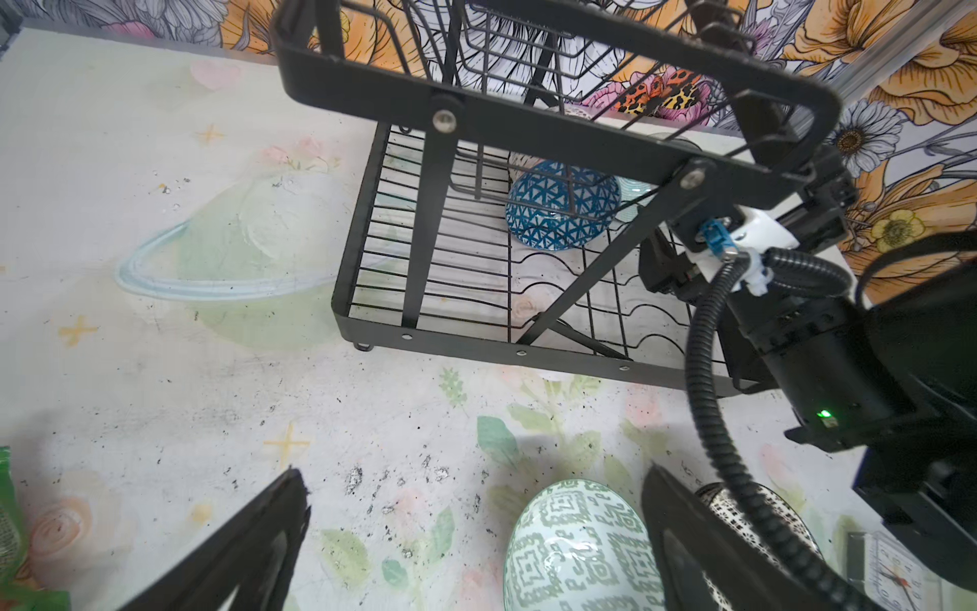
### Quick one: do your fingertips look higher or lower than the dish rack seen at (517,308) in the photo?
lower

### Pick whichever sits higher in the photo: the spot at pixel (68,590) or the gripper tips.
the gripper tips

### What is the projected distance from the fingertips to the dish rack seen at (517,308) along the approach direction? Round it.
roughly 0.26 m

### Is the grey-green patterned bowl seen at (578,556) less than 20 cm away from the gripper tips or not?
no

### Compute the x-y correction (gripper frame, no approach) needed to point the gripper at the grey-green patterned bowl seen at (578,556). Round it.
right: 0.09 m; down: 0.22 m

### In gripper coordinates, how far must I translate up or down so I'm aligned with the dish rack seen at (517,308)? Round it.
down: 0.09 m

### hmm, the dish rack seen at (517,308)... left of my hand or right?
right

